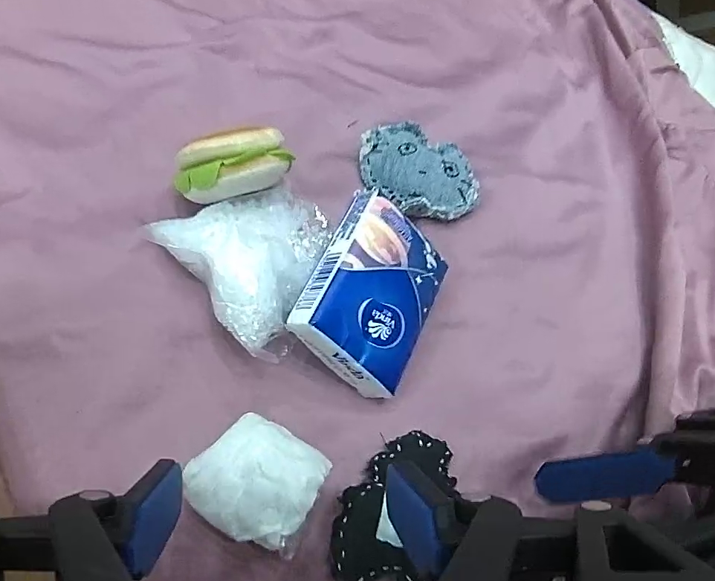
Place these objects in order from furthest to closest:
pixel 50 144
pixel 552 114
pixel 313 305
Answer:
pixel 552 114
pixel 50 144
pixel 313 305

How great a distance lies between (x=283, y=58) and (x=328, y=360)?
207mm

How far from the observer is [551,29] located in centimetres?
45.1

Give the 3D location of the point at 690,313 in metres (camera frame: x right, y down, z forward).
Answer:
(0.226, 0.010, 0.326)

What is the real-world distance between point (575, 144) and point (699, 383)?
0.182m

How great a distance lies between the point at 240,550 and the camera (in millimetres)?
192

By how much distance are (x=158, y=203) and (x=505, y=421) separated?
0.631ft

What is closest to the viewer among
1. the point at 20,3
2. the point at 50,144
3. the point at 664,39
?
the point at 50,144

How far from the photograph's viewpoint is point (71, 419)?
19.6 centimetres

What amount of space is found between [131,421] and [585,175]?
12.39 inches

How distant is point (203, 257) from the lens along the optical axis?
22.2 cm

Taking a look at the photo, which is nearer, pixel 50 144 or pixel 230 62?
pixel 50 144

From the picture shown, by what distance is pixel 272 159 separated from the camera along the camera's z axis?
24.1 cm

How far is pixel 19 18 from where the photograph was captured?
28.5 centimetres

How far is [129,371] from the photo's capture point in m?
0.212

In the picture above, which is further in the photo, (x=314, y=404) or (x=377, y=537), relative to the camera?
(x=314, y=404)

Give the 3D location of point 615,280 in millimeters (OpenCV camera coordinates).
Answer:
(154, -8, 305)

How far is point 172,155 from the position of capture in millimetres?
270

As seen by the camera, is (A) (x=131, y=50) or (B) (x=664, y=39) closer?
(A) (x=131, y=50)

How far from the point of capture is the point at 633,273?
31.3 cm

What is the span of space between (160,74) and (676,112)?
474 mm

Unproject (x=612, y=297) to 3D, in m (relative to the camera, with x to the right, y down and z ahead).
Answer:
(0.148, 0.001, 0.297)

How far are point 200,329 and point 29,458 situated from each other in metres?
0.091
